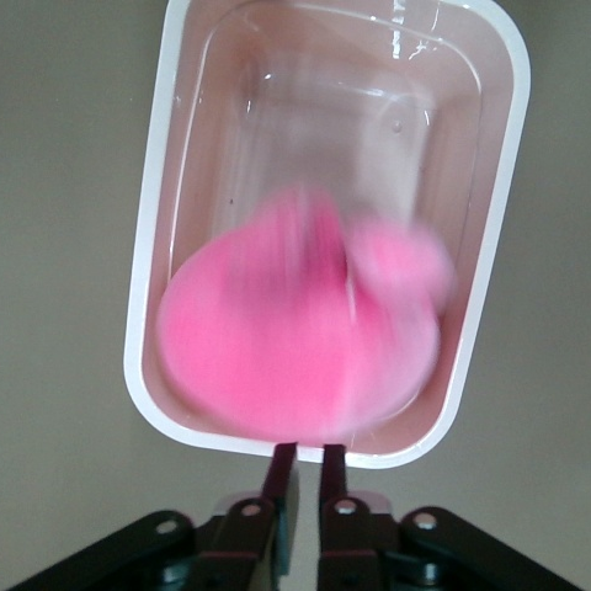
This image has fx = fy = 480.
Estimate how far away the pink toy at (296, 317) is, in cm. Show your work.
Actual span ≈ 16.1 cm
Endpoints: (176, 274), (431, 367)
Span in pixels = sqrt((431 - 176)^2 + (367 - 274)^2) = 271 px
Distance = focal length * actual span / span in pixels = 480 * 16.1 / 271 = 28.5 cm
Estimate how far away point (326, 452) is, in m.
0.15
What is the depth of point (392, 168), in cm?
44.0
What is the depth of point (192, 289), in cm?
27.2
